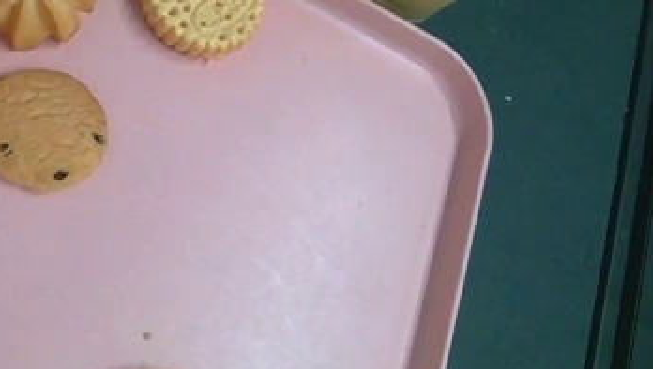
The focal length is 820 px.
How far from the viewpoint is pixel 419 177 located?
337mm

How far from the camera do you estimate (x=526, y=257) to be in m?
0.360

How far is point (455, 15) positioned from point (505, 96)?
4.1 cm

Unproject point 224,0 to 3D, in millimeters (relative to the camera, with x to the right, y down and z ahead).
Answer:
(-37, -67, 291)

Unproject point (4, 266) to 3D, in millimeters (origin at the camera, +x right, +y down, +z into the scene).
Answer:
(-100, 26, 243)

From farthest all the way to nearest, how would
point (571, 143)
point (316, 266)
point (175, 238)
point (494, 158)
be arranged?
point (571, 143) > point (494, 158) > point (316, 266) > point (175, 238)

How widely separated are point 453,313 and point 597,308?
86 mm

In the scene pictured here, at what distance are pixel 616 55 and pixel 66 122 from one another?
0.899 feet

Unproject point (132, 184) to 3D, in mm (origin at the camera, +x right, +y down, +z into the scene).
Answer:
(-66, 0, 271)

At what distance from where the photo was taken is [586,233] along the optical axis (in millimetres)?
380

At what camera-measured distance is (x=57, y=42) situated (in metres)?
0.265

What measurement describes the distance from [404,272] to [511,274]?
0.053m

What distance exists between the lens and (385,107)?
33.4 cm

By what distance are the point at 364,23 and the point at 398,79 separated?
1.06 inches

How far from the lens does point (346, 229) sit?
1.030 feet

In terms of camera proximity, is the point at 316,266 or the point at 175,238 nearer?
the point at 175,238

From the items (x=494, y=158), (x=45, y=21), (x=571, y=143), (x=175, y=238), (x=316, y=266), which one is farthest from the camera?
(x=571, y=143)

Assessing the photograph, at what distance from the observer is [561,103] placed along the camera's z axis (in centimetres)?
38.9

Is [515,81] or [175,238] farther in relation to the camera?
[515,81]

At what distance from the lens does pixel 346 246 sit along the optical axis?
0.312 m

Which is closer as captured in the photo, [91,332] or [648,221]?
[91,332]

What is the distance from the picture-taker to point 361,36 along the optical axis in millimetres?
334

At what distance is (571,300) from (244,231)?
0.152m
